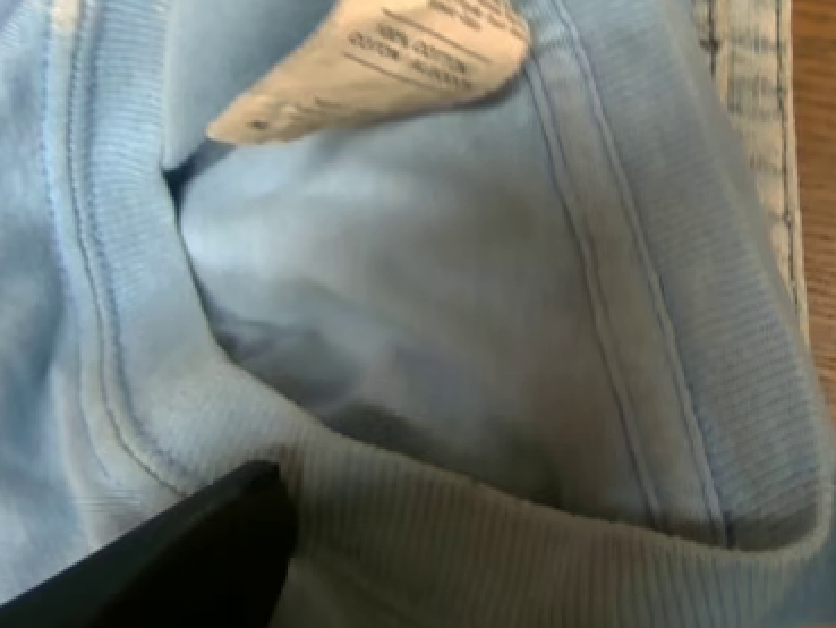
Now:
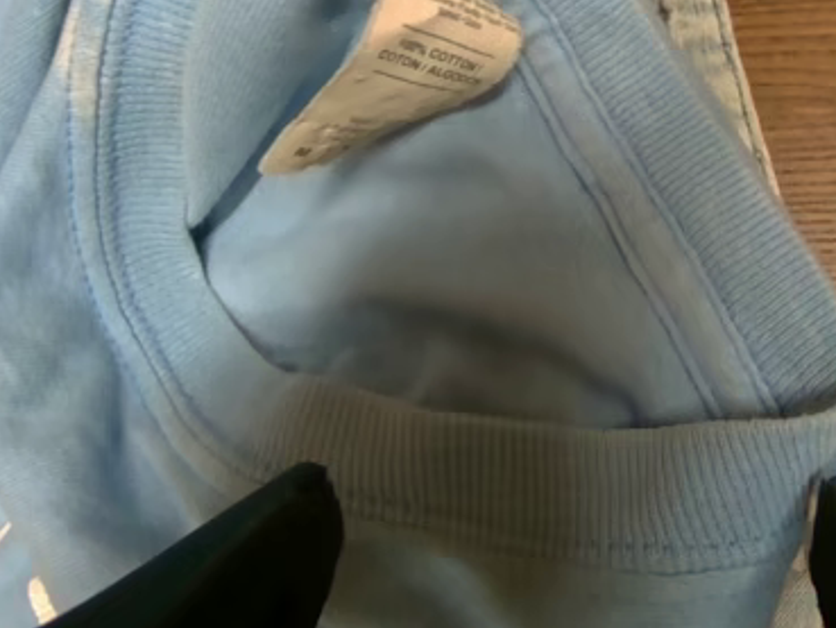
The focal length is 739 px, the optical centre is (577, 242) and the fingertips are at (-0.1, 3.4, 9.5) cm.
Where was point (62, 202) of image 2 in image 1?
[32, 119]
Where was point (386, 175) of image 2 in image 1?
[366, 162]
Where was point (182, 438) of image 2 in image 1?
[92, 394]
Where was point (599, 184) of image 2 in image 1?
[585, 225]
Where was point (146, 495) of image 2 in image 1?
[52, 444]
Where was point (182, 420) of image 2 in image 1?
[102, 373]
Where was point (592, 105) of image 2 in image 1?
[599, 134]
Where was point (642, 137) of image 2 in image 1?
[646, 182]
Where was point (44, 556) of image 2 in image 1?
out of view
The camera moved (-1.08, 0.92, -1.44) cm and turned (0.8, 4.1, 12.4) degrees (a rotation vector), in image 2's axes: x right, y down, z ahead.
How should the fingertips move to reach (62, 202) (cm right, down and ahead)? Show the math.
Match in image 1: (32, 119)
Lens distortion: small
With the camera's turn undone = (32, 119) rotated by (-0.8, -4.1, -12.4) degrees = (-67, 255)
Parallax in x = -67 - 62 = -129 px
Pixels from centre = -67 - 577 = -644 px
Depth = (focal length * move right - pixels from centre * move ahead) / parallax = (739 * (-1.08) - (-644) * (-1.44)) / (-129) = (-798.12 - 927.36) / (-129) = -1725.48 / (-129) = 13.4 cm
Right of the camera = (x - centre x) * depth / focal length = (62 - 577) * 13.4 / 739 = -9.3 cm
Down from the camera = (y - centre y) * depth / focal length = (202 - 242) * 13.4 / 739 = -0.7 cm
Offset = (right, down, depth) - fingertips = (-9.3, -0.7, 13.4) - (-0.1, 3.4, 9.5) = (-9.2, -4.1, 3.9) cm
Between the fingers? no
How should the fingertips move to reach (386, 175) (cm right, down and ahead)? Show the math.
Match in image 1: (366, 162)
Lens distortion: small
With the camera's turn undone = (366, 162) rotated by (-0.8, -4.1, -12.4) degrees = (297, 225)
Parallax in x = 297 - 386 = -89 px
Pixels from centre = 297 - 577 = -280 px
Depth = (focal length * move right - pixels from centre * move ahead) / parallax = (739 * (-1.08) - (-280) * (-1.44)) / (-89) = (-798.12 - 403.2) / (-89) = -1201.32 / (-89) = 13.5 cm
Right of the camera = (x - centre x) * depth / focal length = (386 - 577) * 13.5 / 739 = -3.5 cm
Down from the camera = (y - centre y) * depth / focal length = (175 - 242) * 13.5 / 739 = -1.2 cm
Offset = (right, down, depth) - fingertips = (-3.5, -1.2, 13.5) - (-0.1, 3.4, 9.5) = (-3.4, -4.6, 4.0) cm
Between the fingers? no
